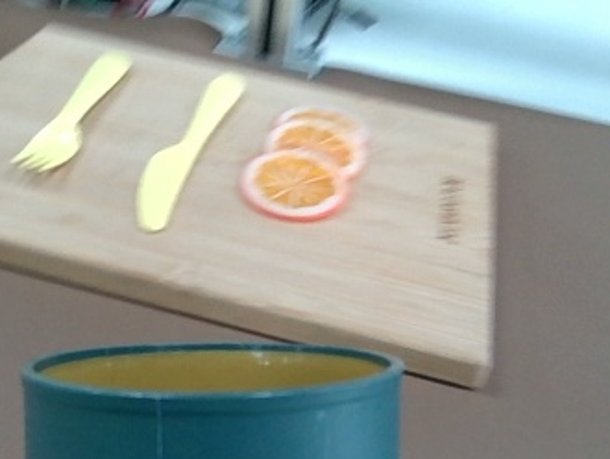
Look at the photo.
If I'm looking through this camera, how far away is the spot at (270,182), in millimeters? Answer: around 394 mm
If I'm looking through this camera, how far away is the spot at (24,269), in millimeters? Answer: around 333 mm
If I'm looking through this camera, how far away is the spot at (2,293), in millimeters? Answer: around 319 mm
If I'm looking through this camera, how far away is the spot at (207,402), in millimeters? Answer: around 112 mm
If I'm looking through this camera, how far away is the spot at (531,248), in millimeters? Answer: around 416 mm
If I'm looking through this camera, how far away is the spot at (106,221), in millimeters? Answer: around 350 mm
